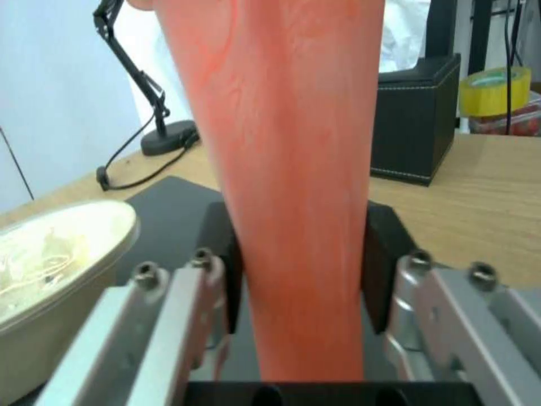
Relative to the camera, is the spot at pixel (430, 84) nearer than the spot at pixel (472, 131)?
yes
Which of these two is further from the camera: the spot at pixel (391, 320), the spot at pixel (173, 100)?
spot at pixel (173, 100)
Compared with the spot at pixel (78, 123), is the spot at pixel (158, 227) closer to the camera?
yes
What is the distance between the camera and the spot at pixel (49, 105)? (Unit: inches) No need to be exact. Digits only.
35
How much distance lies between the spot at pixel (173, 100) and the spot at pixel (430, 84), point to point? (Unit: inches) No need to be exact. Digits only.
31
